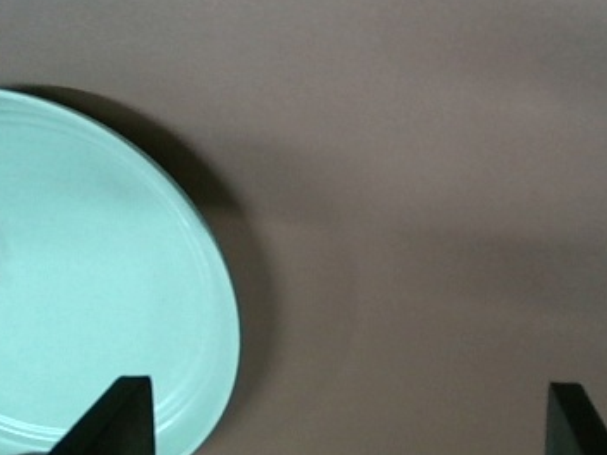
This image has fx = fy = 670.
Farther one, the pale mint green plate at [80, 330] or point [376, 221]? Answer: The pale mint green plate at [80, 330].
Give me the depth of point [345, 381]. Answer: 0.324 m.
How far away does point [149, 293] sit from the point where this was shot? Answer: 0.317 m.
